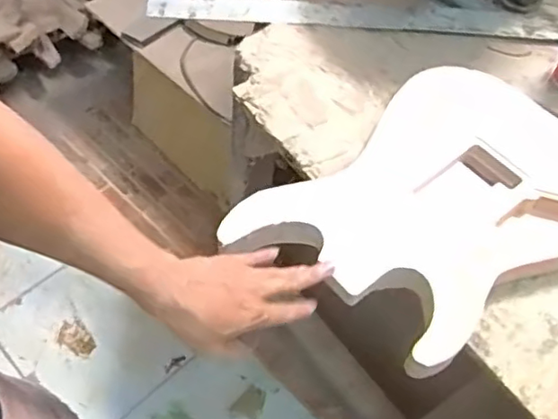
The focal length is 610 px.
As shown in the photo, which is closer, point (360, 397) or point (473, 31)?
point (473, 31)

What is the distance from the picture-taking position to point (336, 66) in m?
0.898

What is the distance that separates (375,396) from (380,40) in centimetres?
62.4

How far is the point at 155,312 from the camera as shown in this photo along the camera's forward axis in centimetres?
52.3

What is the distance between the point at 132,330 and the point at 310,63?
2.565 feet

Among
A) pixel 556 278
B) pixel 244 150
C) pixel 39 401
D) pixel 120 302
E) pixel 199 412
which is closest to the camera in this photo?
pixel 39 401

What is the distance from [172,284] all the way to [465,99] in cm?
46.9

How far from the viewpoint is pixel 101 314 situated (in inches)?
54.75

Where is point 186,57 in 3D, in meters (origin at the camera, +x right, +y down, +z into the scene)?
(-0.220, -0.362, 1.442)

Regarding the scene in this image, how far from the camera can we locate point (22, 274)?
1.437m

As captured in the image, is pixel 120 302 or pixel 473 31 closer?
pixel 473 31

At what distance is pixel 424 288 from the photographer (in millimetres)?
630

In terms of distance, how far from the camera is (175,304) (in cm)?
52.5

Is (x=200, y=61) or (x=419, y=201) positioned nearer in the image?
(x=419, y=201)

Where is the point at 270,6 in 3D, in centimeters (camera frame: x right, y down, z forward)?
(-1.4, -31.4, 94.1)

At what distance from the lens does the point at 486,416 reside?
3.508ft

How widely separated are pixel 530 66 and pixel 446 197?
347 mm

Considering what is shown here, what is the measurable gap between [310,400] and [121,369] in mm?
417

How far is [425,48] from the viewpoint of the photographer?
924 millimetres

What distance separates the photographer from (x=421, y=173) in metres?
0.730

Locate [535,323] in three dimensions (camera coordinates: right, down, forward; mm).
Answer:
(280, 124, 662)

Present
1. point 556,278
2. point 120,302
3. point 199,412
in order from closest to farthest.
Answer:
point 556,278 → point 199,412 → point 120,302

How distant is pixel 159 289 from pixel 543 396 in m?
0.396
